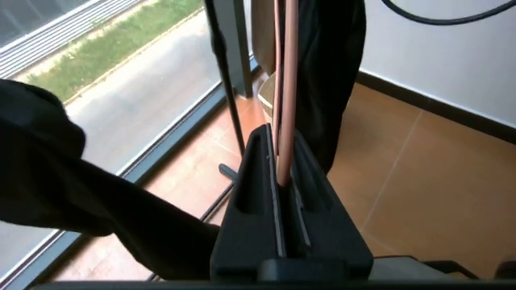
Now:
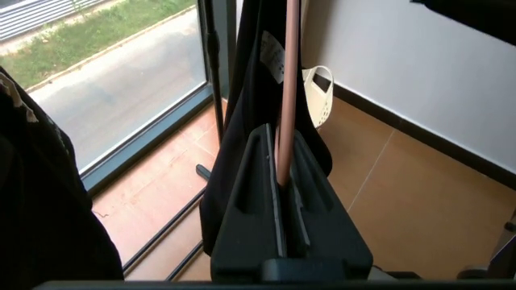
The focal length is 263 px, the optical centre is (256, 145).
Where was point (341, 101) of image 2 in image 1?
[364, 87]
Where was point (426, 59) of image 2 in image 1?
[451, 32]
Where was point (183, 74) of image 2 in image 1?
[201, 75]
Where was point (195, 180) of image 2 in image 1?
[219, 180]
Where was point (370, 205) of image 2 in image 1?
[401, 191]
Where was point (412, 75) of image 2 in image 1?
[437, 51]
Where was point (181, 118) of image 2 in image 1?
[203, 118]
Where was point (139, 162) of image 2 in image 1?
[166, 164]
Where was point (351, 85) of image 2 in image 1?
[373, 70]
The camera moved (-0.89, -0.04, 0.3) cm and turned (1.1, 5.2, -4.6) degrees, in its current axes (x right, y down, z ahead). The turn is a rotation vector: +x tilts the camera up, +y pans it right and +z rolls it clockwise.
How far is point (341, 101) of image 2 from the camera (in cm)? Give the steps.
Same point in image 1: (364, 87)
Lens distortion: small
Corrected for the turn = (364, 87) rotated by (-1.1, -5.2, 4.6) degrees = (341, 102)
Shift in y = 102 - 101 = 1 px, too small to triangulate
Depth ≈ 157.0 cm
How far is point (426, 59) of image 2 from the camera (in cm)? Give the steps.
Same point in image 1: (451, 32)
Lens distortion: small
Corrected for the turn = (451, 32) rotated by (-1.1, -5.2, 4.6) degrees = (423, 58)
Shift in x = 423 - 426 = -3 px, too small to triangulate
Depth ≈ 111.2 cm
